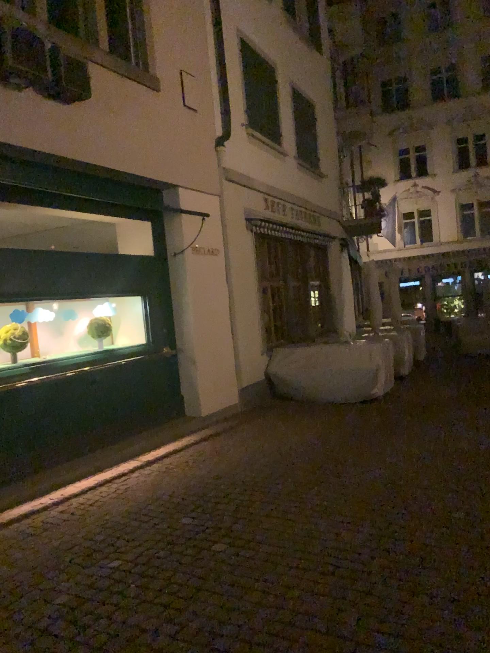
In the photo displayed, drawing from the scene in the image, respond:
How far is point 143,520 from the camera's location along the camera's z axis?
13.5 feet

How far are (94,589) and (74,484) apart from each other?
187 cm

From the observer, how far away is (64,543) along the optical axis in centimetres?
379

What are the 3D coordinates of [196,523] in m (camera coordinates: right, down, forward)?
(-0.35, 1.50, 4.02)

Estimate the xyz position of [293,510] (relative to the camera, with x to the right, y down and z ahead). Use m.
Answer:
(0.38, 1.46, 4.18)

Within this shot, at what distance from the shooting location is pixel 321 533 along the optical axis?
374 centimetres

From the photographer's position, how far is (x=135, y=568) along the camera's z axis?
3373mm

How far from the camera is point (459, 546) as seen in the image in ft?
11.4

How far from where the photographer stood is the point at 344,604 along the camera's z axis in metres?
2.86

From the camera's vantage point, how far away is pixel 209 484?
485 cm

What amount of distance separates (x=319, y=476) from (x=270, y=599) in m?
2.08

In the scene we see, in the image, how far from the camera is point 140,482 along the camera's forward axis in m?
4.97

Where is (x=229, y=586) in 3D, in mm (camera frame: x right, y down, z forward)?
(-80, 1514, 3088)

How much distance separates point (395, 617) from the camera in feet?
8.97
